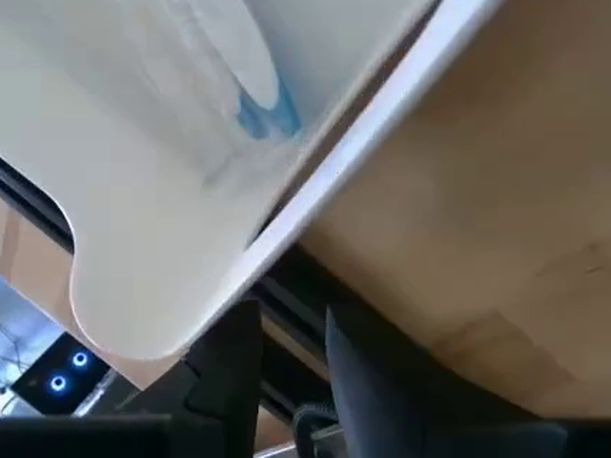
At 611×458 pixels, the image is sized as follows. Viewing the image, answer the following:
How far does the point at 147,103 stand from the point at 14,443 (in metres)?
0.136

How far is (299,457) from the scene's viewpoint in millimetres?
206

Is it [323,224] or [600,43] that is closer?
[600,43]

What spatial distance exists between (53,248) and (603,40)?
241 millimetres

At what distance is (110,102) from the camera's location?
0.151 m

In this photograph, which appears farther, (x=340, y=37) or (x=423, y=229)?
(x=423, y=229)

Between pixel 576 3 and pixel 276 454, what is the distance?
20.6cm

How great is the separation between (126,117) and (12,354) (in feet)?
9.557

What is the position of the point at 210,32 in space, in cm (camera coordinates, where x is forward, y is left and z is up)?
(13.3, 2.8, 5.7)

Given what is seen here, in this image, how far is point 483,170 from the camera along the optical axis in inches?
5.46

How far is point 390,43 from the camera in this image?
12.1 cm

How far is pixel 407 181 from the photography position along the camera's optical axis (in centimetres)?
14.8

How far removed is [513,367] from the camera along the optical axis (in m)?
0.174

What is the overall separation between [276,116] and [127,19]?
0.056 meters

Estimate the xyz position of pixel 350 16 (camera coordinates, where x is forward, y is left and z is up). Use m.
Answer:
(0.121, -0.011, 0.054)

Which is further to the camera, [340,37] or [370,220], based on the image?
[370,220]

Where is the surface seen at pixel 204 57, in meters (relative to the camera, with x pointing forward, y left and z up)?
(0.138, 0.031, 0.052)

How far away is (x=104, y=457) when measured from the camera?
34mm

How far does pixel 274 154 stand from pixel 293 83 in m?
0.023

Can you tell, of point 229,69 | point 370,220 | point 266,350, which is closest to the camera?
point 229,69

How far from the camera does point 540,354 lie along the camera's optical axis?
16.7cm

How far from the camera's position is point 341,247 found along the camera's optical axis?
0.171 m

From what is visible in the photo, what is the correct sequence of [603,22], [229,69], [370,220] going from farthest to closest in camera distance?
[370,220], [229,69], [603,22]
